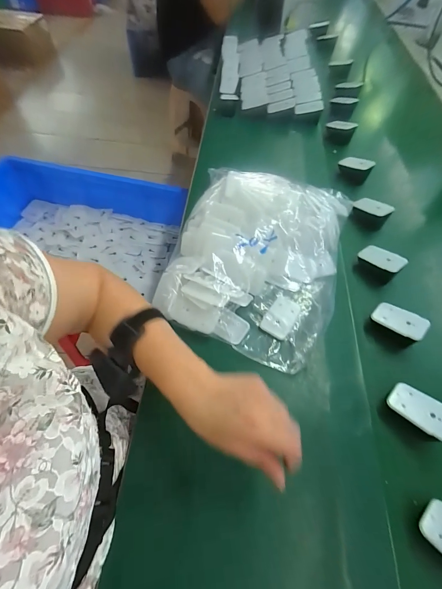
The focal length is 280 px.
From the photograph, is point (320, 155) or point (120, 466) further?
point (320, 155)

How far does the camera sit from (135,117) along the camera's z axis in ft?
6.278

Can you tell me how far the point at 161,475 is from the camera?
38.0cm

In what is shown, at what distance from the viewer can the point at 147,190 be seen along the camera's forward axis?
30.16 inches

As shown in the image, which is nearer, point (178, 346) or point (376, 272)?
point (178, 346)

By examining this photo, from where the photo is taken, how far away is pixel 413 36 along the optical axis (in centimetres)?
90.0

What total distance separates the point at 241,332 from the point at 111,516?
0.853 ft

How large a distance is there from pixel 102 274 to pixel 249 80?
751 millimetres

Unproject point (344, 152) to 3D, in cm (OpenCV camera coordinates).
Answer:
(29.1, -33.5, 65.8)

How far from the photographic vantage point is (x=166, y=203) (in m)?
0.802

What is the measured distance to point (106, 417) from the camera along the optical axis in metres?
0.355

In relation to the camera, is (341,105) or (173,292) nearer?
(173,292)

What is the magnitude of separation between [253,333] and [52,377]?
279mm

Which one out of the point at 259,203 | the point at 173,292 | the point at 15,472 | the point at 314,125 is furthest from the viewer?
the point at 314,125

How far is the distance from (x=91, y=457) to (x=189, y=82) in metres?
1.535

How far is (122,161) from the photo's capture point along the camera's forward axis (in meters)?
1.786

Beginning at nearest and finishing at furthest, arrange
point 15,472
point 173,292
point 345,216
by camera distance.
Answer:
1. point 15,472
2. point 173,292
3. point 345,216

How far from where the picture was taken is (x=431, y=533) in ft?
0.924

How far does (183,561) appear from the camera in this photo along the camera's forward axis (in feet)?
1.020

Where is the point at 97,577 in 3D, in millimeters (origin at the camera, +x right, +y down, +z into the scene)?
(-121, 278, 274)

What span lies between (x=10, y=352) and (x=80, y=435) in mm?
77

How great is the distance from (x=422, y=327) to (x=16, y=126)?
2.313 metres

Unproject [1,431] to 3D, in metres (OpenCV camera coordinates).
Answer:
(-0.132, 0.083, 0.168)
